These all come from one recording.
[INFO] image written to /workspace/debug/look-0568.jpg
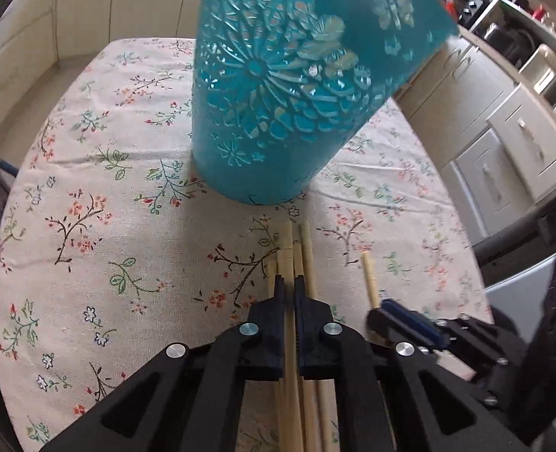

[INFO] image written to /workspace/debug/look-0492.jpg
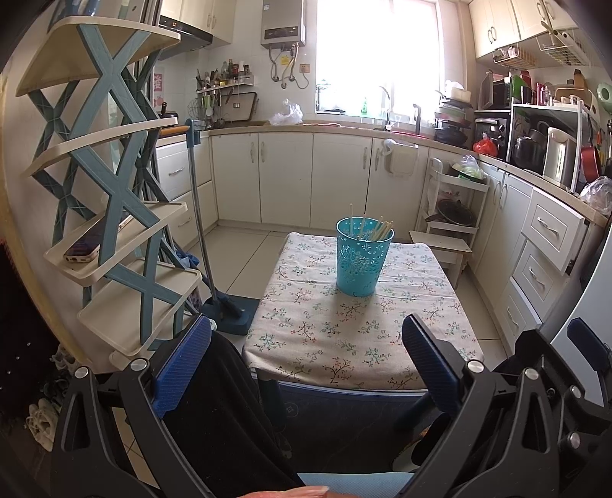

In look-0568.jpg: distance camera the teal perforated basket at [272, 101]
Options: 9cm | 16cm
9cm
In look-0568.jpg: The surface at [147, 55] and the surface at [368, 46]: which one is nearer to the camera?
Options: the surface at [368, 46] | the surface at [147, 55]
the surface at [368, 46]
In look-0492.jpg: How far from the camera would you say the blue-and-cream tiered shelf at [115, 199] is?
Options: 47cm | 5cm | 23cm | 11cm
23cm
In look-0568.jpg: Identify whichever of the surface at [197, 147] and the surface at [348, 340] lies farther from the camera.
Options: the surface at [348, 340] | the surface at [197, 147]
the surface at [197, 147]
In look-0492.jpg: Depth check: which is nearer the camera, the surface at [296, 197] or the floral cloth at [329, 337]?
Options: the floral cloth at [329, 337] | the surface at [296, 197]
the floral cloth at [329, 337]
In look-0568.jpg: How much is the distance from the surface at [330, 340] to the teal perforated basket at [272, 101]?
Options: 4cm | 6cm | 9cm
9cm
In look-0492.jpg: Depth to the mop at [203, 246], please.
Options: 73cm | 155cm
73cm
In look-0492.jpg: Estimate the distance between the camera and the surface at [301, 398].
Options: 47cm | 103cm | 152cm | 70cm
70cm
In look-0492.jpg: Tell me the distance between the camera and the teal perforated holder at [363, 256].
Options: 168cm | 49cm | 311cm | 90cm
49cm
